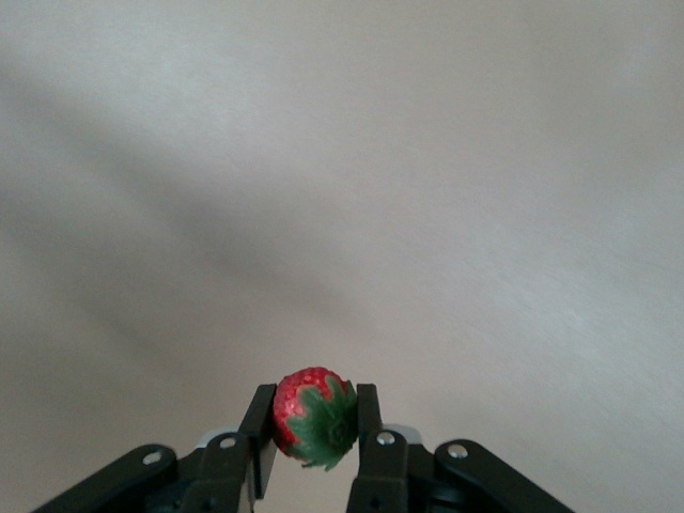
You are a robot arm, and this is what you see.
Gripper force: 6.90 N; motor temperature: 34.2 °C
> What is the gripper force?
6.90 N
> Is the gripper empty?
No, the gripper is holding something.
> Guess how far the strawberry at (313,417) is from the lens.
It's roughly 13cm from the lens.
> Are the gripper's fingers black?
Yes, the gripper's fingers are black.
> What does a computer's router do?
A router passes data between networks, such as a home network and the internet.
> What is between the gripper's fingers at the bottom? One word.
Strawberry
